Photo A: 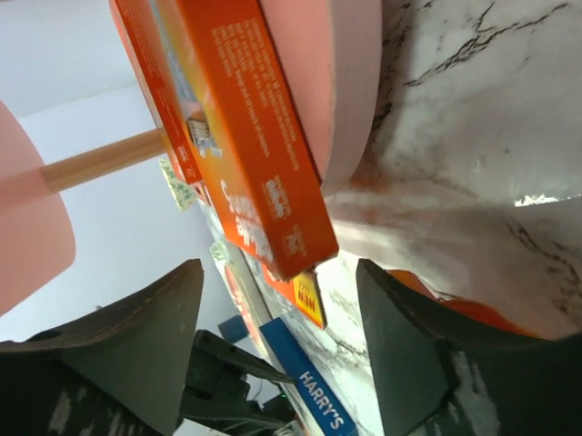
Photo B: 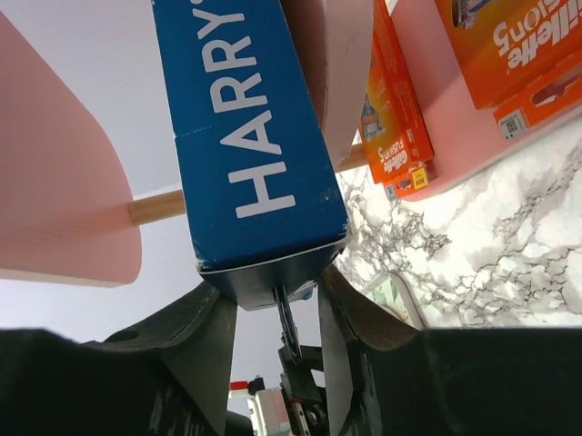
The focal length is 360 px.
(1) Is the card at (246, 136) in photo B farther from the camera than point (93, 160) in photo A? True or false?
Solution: False
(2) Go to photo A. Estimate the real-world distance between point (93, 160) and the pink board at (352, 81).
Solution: 36.5 centimeters
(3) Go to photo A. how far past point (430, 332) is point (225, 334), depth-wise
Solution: 84.8 centimeters
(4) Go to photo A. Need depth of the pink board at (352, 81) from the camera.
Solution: 9.6 centimeters
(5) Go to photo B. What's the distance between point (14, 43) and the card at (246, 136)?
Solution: 25.2 centimeters
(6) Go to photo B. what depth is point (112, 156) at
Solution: 39.4 centimeters
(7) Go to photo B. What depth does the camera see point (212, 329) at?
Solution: 9.0 centimeters
